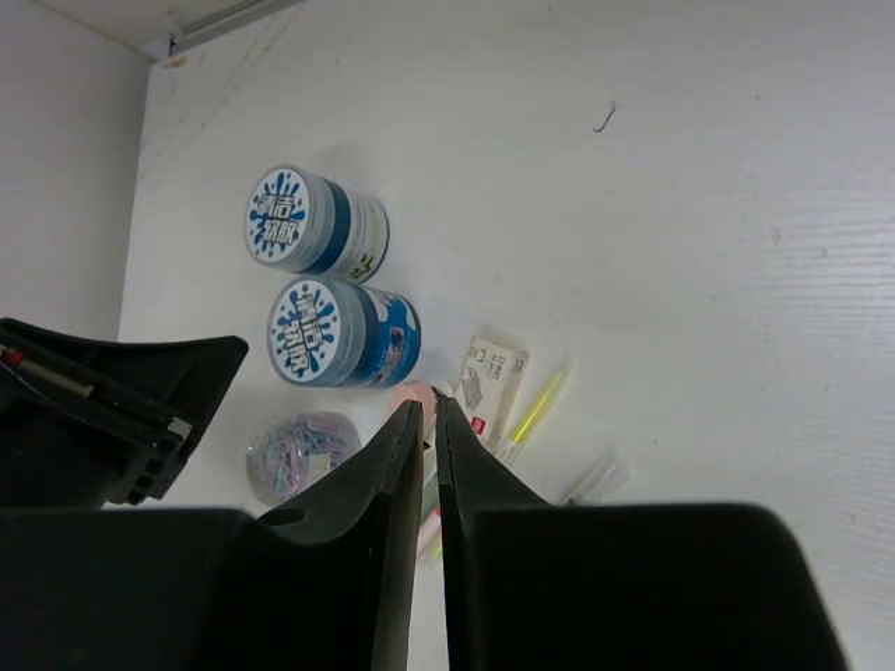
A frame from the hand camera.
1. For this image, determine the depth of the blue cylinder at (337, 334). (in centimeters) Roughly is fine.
30 cm
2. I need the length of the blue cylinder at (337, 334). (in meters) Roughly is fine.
0.09 m
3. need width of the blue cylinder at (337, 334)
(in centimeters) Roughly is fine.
6 cm
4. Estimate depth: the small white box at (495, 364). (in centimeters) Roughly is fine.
31 cm
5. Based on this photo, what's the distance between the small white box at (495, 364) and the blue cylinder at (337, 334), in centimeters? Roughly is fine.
9 cm
